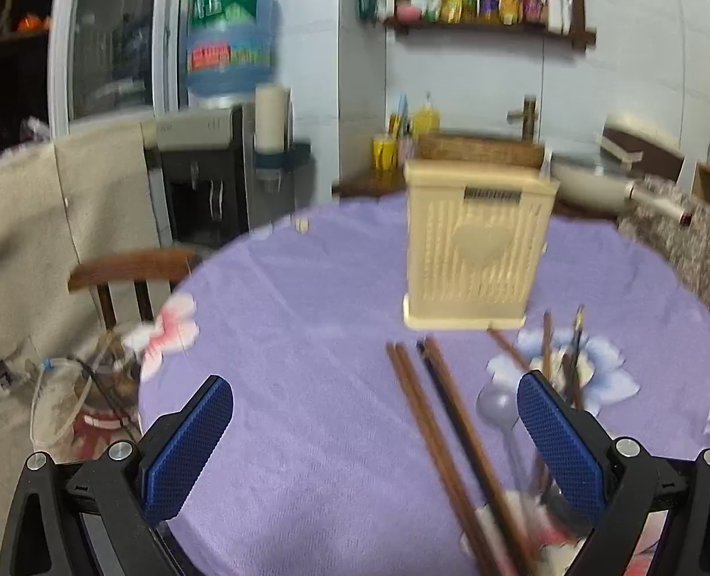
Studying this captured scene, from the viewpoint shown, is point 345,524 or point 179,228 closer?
point 345,524

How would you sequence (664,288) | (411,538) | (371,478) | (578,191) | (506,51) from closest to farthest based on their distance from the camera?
(411,538) → (371,478) → (664,288) → (578,191) → (506,51)

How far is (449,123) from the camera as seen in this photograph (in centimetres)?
118.0

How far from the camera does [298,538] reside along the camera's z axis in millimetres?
171

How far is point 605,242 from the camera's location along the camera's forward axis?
51.8 centimetres

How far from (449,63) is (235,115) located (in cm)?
81.8

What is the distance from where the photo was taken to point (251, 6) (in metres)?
0.696

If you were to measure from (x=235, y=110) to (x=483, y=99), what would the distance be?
868 mm

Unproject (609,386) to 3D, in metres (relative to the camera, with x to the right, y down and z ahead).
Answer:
(0.234, 0.095, 0.255)

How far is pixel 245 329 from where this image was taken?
0.364 meters

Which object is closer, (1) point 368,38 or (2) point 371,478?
(2) point 371,478

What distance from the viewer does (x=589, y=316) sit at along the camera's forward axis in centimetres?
35.5

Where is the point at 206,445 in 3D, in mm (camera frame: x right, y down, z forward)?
(-45, 47, 91)

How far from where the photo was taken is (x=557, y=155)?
781mm

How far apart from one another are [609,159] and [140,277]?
1.139 m

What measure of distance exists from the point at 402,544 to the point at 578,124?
1343 millimetres

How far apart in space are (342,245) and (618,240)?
1.656ft

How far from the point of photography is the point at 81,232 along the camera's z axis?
2.399 ft

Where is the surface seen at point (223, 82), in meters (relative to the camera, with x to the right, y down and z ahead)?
(-0.367, -0.553, 0.796)

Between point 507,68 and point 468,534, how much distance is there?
1.337m

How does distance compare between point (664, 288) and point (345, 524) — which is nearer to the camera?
point (345, 524)

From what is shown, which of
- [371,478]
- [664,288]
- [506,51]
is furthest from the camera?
[506,51]

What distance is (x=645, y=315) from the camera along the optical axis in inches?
13.10
